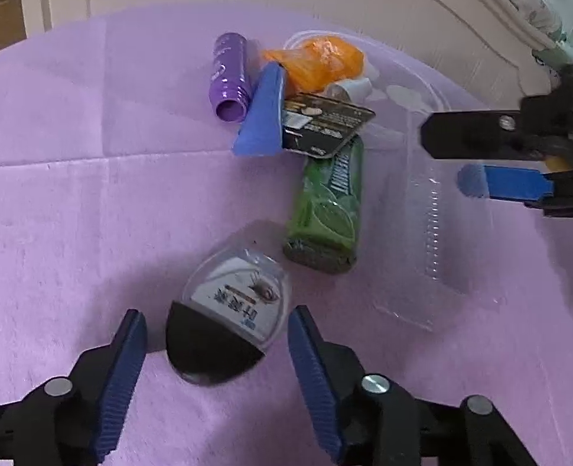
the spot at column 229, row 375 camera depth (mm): 113
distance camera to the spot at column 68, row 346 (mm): 107
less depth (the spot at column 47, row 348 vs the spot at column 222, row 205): spot at column 47, row 348
